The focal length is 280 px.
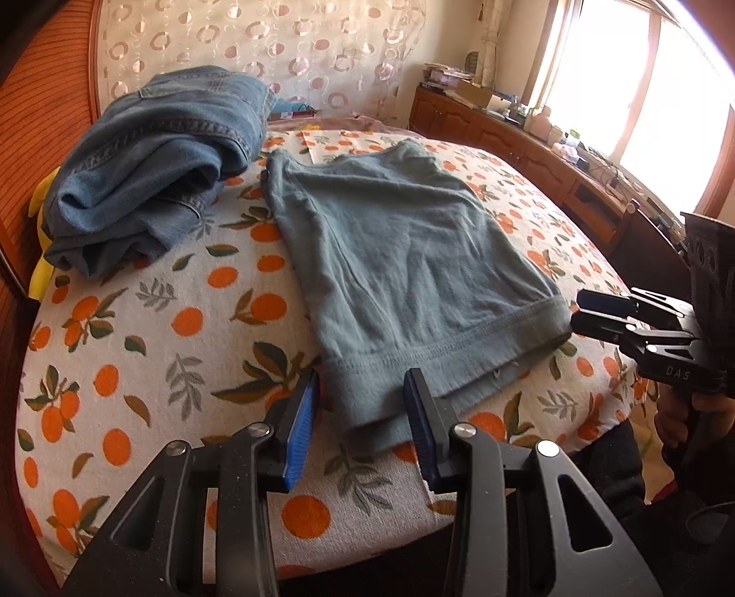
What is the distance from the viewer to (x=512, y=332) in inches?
6.55

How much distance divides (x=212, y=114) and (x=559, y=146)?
1652 mm

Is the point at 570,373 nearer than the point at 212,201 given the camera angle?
Yes

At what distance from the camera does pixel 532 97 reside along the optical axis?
1292 millimetres

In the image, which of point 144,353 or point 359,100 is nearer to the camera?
point 144,353

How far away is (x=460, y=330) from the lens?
0.162 metres

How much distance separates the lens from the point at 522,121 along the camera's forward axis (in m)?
1.361

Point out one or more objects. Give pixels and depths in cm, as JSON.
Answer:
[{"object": "grey-blue pants", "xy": [404, 257], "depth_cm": 19.2}, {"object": "orange-print sheet", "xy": [138, 331], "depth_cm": 13.7}]

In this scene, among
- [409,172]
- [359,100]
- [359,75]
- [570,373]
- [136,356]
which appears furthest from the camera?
[359,100]

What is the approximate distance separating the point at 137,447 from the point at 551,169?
5.510ft

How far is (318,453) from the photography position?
0.121 meters

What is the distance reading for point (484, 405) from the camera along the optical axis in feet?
0.488

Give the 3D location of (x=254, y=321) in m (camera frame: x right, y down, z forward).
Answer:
(-0.062, 0.006, 0.158)

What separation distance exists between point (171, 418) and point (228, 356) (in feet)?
0.157

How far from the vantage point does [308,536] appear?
0.095 meters

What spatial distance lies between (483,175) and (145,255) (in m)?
0.451

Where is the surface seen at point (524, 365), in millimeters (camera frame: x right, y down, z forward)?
(110, 37, 167)

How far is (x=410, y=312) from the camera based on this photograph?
16.4 cm
